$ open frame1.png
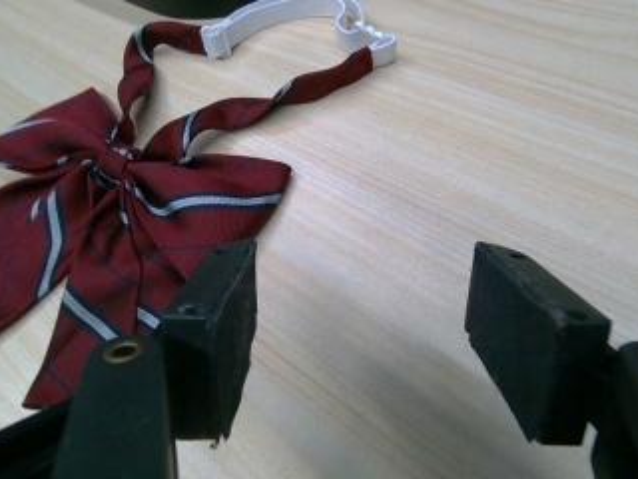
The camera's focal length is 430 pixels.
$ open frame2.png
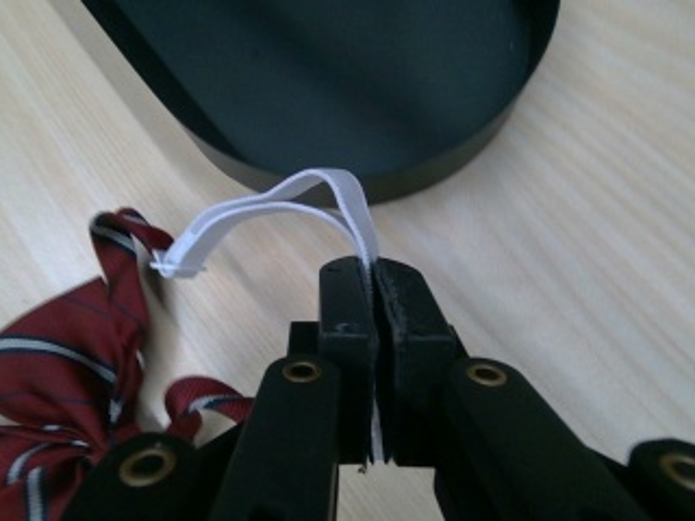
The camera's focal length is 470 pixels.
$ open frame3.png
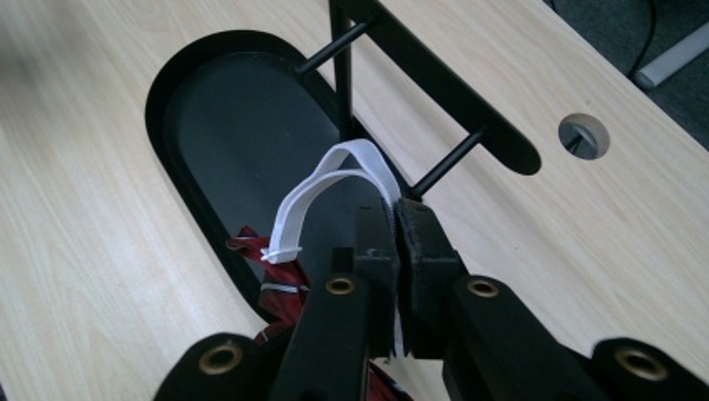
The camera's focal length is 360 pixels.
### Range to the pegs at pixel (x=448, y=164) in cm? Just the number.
13.2

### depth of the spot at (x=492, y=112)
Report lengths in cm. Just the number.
13.2

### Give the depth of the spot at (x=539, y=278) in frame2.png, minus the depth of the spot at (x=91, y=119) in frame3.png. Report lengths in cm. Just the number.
-16.9

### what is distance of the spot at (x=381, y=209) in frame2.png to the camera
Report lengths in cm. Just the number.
18.2

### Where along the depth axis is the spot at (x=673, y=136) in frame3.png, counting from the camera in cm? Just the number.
34.7

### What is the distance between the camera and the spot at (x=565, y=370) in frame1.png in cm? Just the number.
6.8

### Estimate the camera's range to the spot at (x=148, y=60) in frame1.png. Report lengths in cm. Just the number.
21.6

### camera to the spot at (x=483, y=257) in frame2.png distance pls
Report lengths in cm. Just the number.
17.7

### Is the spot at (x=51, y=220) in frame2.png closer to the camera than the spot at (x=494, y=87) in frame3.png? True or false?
true

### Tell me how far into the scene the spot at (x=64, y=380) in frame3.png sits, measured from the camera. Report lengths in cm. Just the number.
27.5

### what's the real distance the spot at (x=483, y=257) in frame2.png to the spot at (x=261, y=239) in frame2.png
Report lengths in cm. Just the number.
8.3

